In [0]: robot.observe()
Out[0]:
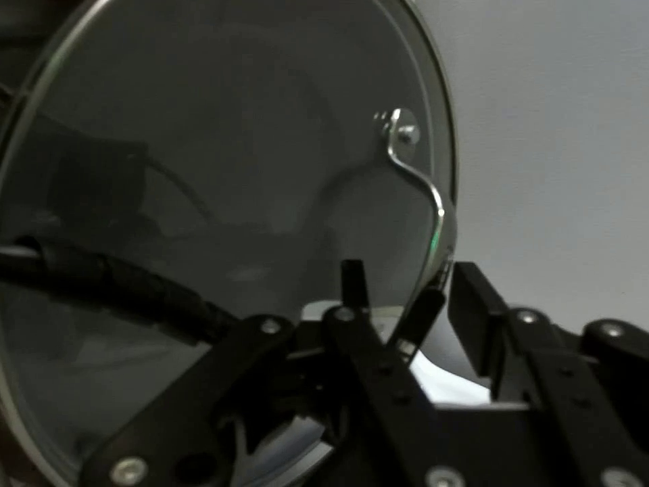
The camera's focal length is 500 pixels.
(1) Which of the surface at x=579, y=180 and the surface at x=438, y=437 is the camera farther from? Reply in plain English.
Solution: Of the surface at x=579, y=180 and the surface at x=438, y=437, the one with the larger depth is the surface at x=579, y=180.
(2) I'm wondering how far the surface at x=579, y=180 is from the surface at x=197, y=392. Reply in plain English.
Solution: Going straight from the surface at x=197, y=392 to the surface at x=579, y=180 covers 316 millimeters.
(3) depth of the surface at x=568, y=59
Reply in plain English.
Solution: The camera depth at the surface at x=568, y=59 is 310 millimeters.
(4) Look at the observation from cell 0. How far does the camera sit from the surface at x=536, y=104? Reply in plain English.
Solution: The surface at x=536, y=104 is at a depth of 333 millimeters.
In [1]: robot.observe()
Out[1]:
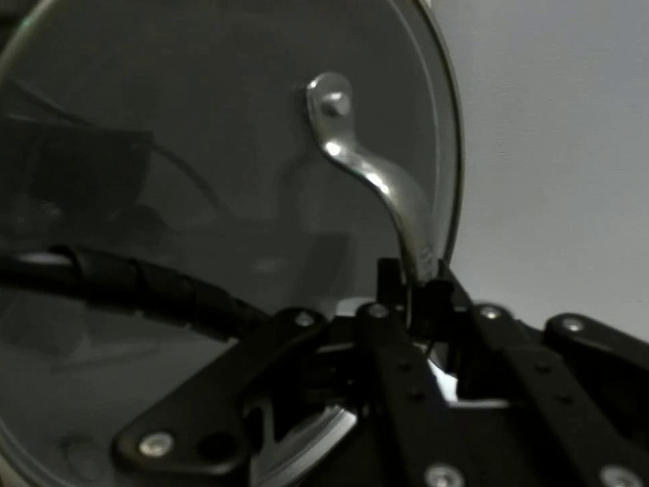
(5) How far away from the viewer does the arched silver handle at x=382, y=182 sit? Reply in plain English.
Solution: The arched silver handle at x=382, y=182 lies at roughly 154 millimeters from the camera.
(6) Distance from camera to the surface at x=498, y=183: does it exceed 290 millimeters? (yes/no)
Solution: yes
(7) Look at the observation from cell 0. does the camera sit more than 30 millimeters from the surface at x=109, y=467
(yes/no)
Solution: yes
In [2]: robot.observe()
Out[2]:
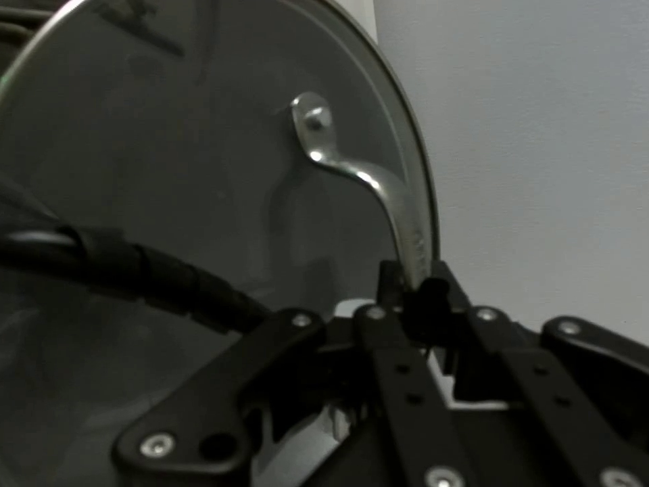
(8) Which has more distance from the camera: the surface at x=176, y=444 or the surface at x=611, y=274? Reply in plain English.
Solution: Looking at the surface at x=611, y=274 and the surface at x=176, y=444, the one further back is the surface at x=611, y=274.
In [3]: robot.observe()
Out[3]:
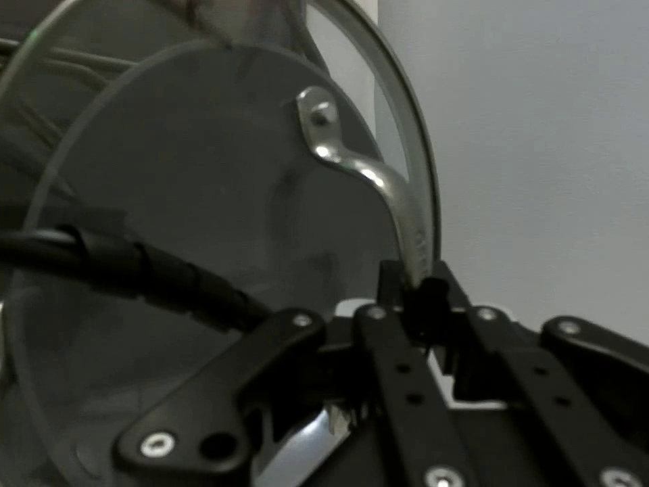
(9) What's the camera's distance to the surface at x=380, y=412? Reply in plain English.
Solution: From the viewpoint of this photo, the surface at x=380, y=412 is 90 millimeters away.
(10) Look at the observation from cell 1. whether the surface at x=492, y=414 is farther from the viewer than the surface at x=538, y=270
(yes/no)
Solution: no
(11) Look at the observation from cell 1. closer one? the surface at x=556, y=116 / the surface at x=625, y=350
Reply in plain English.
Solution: In the depth comparison of the surface at x=556, y=116 and the surface at x=625, y=350, the closer one is the surface at x=625, y=350.
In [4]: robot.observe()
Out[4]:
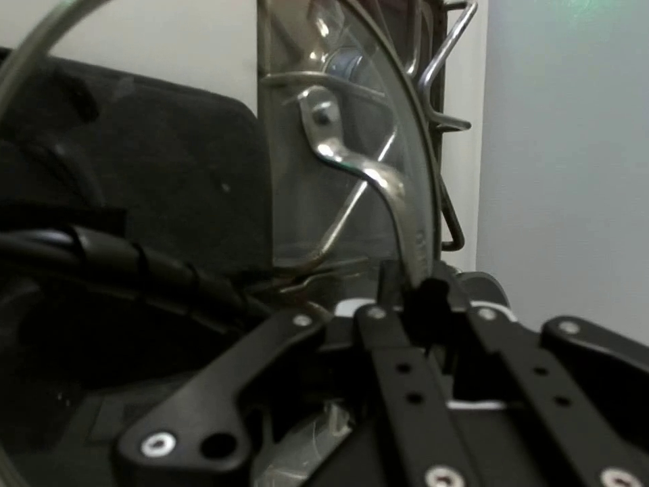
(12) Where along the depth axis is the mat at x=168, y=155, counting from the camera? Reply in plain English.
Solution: From where the picture was taken, the mat at x=168, y=155 is about 214 millimeters away.
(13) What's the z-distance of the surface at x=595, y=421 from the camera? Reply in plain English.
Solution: By my estimate, the surface at x=595, y=421 is 84 millimeters from the camera.
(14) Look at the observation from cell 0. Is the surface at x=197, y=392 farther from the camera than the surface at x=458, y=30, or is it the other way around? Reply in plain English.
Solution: When the surface at x=197, y=392 and the surface at x=458, y=30 are compared by camera distance, the farther is the surface at x=458, y=30.
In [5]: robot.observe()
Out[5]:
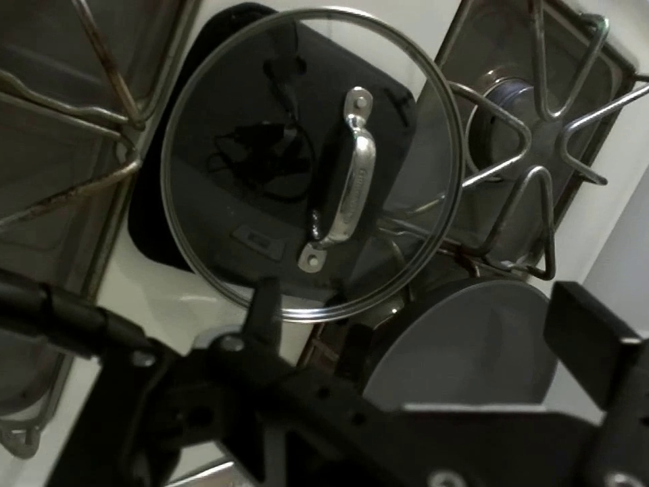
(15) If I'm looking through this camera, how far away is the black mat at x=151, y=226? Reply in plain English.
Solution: The z-distance from the camera to the black mat at x=151, y=226 is 313 millimeters.
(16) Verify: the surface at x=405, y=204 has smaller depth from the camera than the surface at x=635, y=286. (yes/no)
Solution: yes
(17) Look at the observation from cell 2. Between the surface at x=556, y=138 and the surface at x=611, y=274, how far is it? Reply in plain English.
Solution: A string stretched from the surface at x=611, y=274 to the surface at x=556, y=138 would measure 98 millimeters.
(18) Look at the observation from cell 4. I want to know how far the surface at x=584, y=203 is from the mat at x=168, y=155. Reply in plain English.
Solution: Going straight from the surface at x=584, y=203 to the mat at x=168, y=155 covers 406 millimeters.
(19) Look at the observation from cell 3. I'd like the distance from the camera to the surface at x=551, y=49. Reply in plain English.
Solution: The surface at x=551, y=49 lies at roughly 344 millimeters from the camera.
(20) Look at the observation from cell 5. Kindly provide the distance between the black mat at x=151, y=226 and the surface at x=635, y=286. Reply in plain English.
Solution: Straight-line distance, the black mat at x=151, y=226 to the surface at x=635, y=286: 488 millimeters.
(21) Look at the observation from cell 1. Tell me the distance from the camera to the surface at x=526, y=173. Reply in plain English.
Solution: The surface at x=526, y=173 appears at a camera distance of 352 millimeters.
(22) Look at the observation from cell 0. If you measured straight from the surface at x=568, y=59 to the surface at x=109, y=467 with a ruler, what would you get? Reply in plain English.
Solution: A straight line from the surface at x=568, y=59 to the surface at x=109, y=467 would be 333 millimeters long.
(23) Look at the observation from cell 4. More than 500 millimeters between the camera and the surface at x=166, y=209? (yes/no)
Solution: no
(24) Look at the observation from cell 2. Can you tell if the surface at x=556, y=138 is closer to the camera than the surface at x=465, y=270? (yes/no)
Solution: yes
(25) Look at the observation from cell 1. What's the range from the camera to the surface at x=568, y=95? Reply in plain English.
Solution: The surface at x=568, y=95 has a depth from the camera of 315 millimeters.
